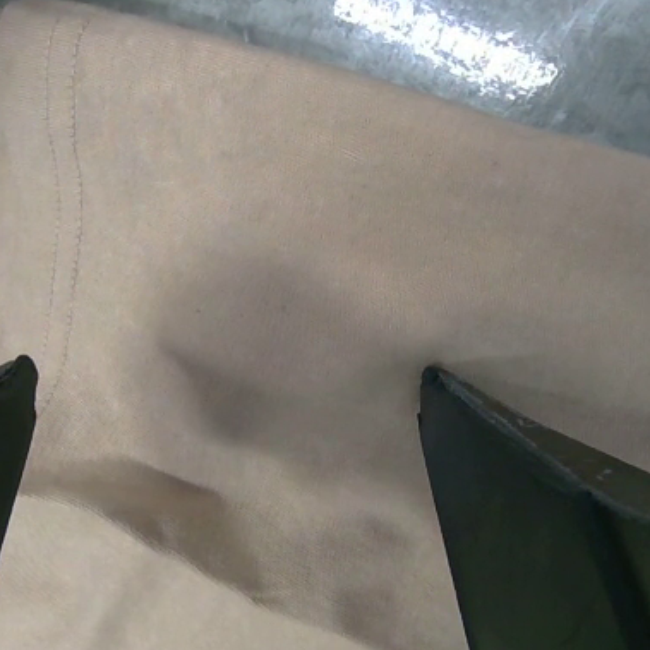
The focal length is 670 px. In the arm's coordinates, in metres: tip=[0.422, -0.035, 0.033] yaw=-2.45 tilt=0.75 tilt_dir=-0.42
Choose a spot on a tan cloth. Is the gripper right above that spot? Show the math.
Tan cloth: at (234, 244)
Spot straight below the gripper: (254, 361)
Gap right in the image ≈ -0.007 m
Gap up in the image ≈ 0.028 m
Image right, in the arm's axes = (cos(yaw), sin(yaw)) = (cos(-2.45), sin(-2.45)) = (-0.770, -0.638)
Image up, in the arm's axes = (-sin(yaw), cos(yaw)) = (0.638, -0.770)
Move = gap right × image right + gap up × image up = -0.007 × (-0.770, -0.638) + 0.028 × (0.638, -0.770) = (0.023, -0.017) m
New position = tip + move = (0.422, -0.035) + (0.023, -0.017) = (0.445, -0.052) m
Length of the move = √(0.023² + (-0.017)²) = 0.029 m
Lined up (within 0.02 m)? 0.029 ≥ 0.02, so no
